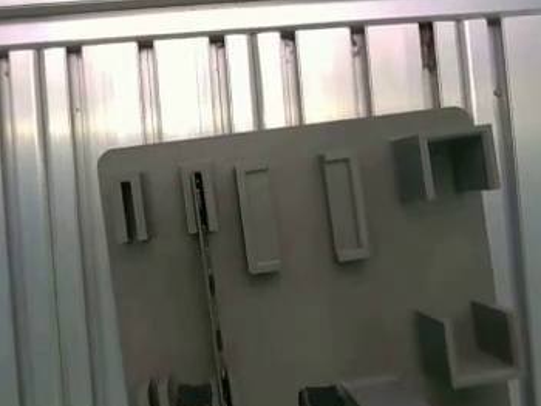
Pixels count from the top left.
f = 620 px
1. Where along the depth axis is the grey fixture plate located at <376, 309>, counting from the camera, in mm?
roughly 341 mm
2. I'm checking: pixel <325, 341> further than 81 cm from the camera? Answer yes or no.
no
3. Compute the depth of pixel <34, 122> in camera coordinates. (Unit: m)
roughly 0.326 m
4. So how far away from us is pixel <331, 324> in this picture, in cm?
roughly 33.8 cm
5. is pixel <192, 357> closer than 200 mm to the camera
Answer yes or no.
no
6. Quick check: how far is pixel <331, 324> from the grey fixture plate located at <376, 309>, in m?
roughly 0.026 m
